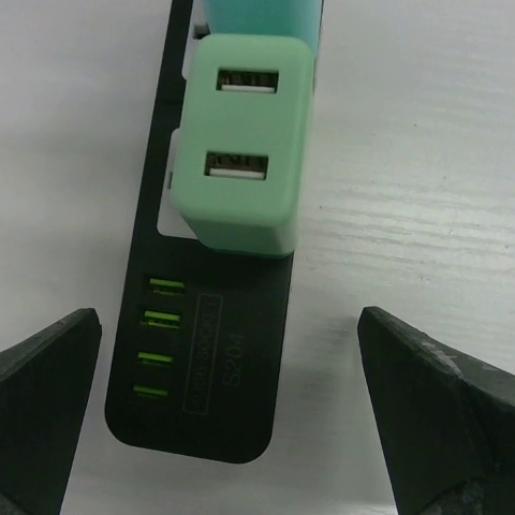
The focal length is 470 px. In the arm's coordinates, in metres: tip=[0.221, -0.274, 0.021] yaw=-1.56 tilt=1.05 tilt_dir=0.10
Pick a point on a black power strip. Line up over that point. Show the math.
Black power strip: at (203, 308)
Going straight down, the gripper lands at: (228, 317)
Error right in the image ≈ -0.004 m
Error up in the image ≈ 0.002 m
Image right, in the arm's axes = (cos(yaw), sin(yaw)) = (cos(-1.56), sin(-1.56)) = (0.011, -1.000)
Image up, in the arm's axes = (-sin(yaw), cos(yaw)) = (1.000, 0.011)
Move = error right * image right + error up * image up = -0.004 * (0.011, -1.000) + 0.002 * (1.000, 0.011) = (0.002, 0.004) m
Goal = tip + move = (0.221, -0.274) + (0.002, 0.004) = (0.223, -0.270) m
Length of the move = sqrt(0.002^2 + 0.004^2) = 0.004 m
Already lined up (within 0.02 m)? 0.004 < 0.02, so yes
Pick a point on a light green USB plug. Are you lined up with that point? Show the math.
Light green USB plug: at (248, 99)
Going straight down, the gripper lands at: (228, 317)
Error right in the image ≈ 0.014 m
Error up in the image ≈ 0.040 m
Image right, in the arm's axes = (cos(yaw), sin(yaw)) = (cos(-1.56), sin(-1.56)) = (0.011, -1.000)
Image up, in the arm's axes = (-sin(yaw), cos(yaw)) = (1.000, 0.011)
Move = error right * image right + error up * image up = 0.014 * (0.011, -1.000) + 0.040 * (1.000, 0.011) = (0.040, -0.014) m
Goal = tip + move = (0.221, -0.274) + (0.040, -0.014) = (0.261, -0.288) m
Length of the move = sqrt(0.040^2 + (-0.014)^2) = 0.042 m
Lined up (within 0.02 m)? 0.042 >= 0.02, so no
